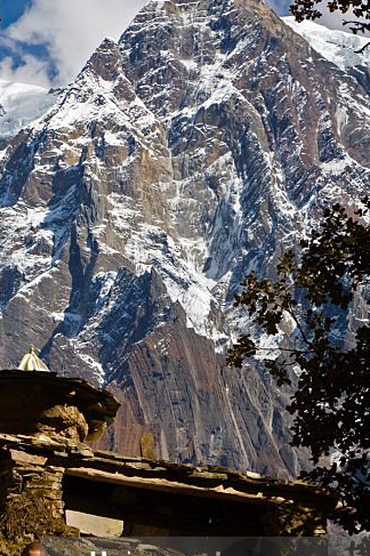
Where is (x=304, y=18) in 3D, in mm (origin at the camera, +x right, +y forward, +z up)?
(1443, 12407, 3141)

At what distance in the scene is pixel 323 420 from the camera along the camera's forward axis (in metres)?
12.9

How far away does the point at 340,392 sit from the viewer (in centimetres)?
1302

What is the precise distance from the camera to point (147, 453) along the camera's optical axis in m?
18.3

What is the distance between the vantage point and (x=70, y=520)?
48.4 feet

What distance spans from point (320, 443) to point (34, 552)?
5708 mm

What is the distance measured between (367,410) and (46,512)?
4.57 metres

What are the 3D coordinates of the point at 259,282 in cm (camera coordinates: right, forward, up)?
(107, 1409, -8)

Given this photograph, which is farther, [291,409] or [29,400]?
[29,400]

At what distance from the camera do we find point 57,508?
13.4 metres

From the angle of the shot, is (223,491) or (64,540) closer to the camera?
(64,540)

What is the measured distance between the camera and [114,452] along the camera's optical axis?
14846 millimetres

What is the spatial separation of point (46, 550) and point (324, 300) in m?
5.23

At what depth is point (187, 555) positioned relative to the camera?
14407mm

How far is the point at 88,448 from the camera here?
47.4 ft

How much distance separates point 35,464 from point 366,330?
197 inches

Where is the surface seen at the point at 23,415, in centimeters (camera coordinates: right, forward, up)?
(-290, 1712, -245)

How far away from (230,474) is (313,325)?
10.8 ft

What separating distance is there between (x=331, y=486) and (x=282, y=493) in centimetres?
220

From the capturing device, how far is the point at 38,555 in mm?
8035
